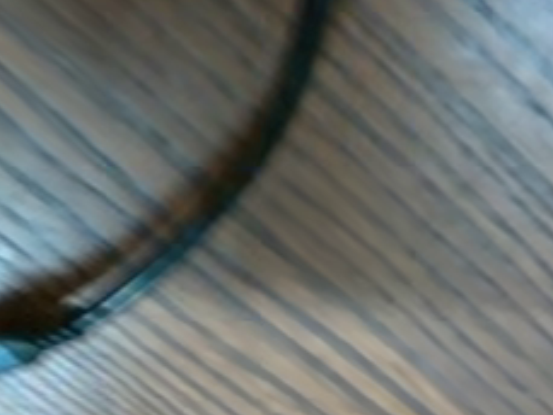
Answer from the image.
Range to the spot at column 109, row 138? Round it.

From the viewpoint of this photo, the spot at column 109, row 138 is 14 cm away.

i need the depth for the spot at column 283, row 331
Round it.

From the viewpoint of this photo, the spot at column 283, row 331 is 15 cm away.

Depth estimate for the spot at column 411, row 191, please. Round it.

By my estimate, the spot at column 411, row 191 is 14 cm from the camera.

what is distance between the spot at column 257, row 367 and the spot at column 423, row 387
Round it.

In the real scene, the spot at column 257, row 367 and the spot at column 423, row 387 are separated by 3 cm, point to point.

Has the spot at column 290, row 242 got more than 20 cm of space between it and the camera? (yes/no)

no

Looking at this photo, what's the depth of the spot at column 423, row 387? Round it.

The spot at column 423, row 387 lies at roughly 16 cm from the camera.

